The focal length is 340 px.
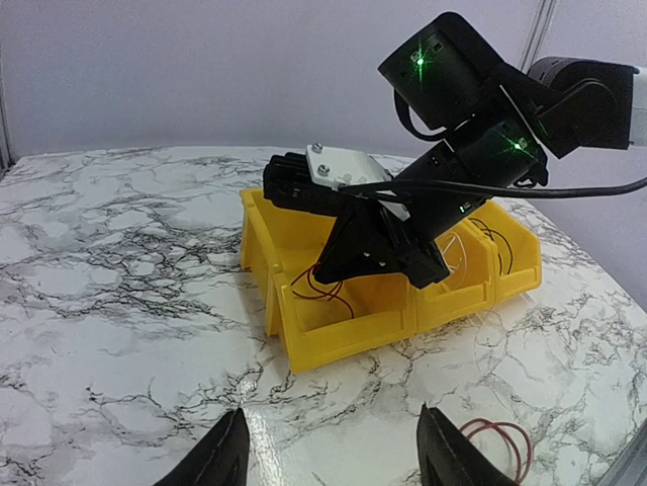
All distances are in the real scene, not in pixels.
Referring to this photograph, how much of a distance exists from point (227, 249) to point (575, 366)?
17.58 inches

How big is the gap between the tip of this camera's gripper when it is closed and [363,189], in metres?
0.156

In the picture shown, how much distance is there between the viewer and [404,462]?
8.71 inches

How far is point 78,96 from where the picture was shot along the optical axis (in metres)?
0.462

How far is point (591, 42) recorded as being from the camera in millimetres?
544

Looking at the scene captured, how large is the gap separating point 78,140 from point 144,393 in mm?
548

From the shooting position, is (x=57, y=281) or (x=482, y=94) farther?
(x=57, y=281)

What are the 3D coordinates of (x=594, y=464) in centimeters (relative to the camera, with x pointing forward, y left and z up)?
(22.3, -26.5, -21.4)

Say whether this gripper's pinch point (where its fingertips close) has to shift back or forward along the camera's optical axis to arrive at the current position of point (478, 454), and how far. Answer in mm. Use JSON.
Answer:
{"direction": "back", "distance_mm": 29}

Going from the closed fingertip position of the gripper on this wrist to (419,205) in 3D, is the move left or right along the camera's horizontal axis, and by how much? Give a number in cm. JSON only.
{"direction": "right", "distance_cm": 6.2}

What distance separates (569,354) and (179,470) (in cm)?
44.8

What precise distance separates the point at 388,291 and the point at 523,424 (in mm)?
188

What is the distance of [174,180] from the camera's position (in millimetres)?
471

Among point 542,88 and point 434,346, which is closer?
point 542,88

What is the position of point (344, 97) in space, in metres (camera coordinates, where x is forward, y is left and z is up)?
(0.660, -0.030, 0.314)

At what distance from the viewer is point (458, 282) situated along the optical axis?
0.370 m

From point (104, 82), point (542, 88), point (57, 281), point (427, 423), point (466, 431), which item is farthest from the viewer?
point (104, 82)

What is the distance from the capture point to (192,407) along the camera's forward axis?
0.733ft

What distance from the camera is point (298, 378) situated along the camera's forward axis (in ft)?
0.875

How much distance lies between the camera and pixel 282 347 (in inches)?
11.32

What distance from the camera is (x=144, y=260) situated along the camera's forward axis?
0.330 metres

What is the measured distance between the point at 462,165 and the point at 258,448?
0.795ft

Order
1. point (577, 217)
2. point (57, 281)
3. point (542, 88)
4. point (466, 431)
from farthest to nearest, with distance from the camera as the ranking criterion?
point (577, 217) → point (57, 281) → point (466, 431) → point (542, 88)

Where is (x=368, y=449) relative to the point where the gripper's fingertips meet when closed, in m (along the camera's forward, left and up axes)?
(0.133, -0.028, -0.096)

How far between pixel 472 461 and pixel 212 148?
2.058 ft

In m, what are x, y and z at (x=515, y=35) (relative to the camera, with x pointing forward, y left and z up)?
(0.675, -0.479, 0.553)

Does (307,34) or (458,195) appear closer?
(458,195)
